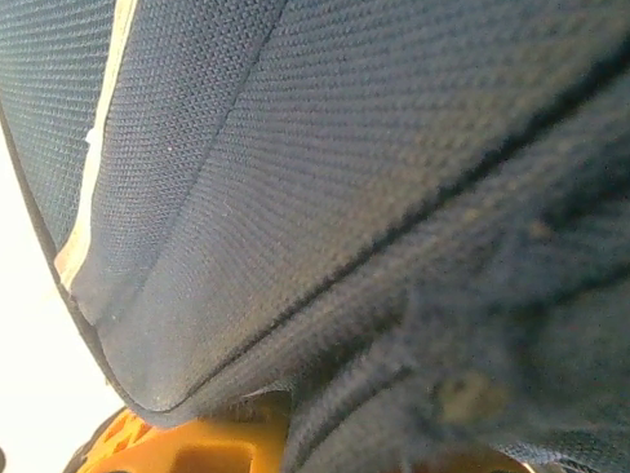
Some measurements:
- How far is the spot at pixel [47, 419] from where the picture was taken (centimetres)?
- The depth is 60.5 centimetres.
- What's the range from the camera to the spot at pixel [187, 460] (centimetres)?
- It's roughly 7.0 centimetres from the lens.
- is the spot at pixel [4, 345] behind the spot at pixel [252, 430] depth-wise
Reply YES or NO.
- YES
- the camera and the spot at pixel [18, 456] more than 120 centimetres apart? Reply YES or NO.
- NO
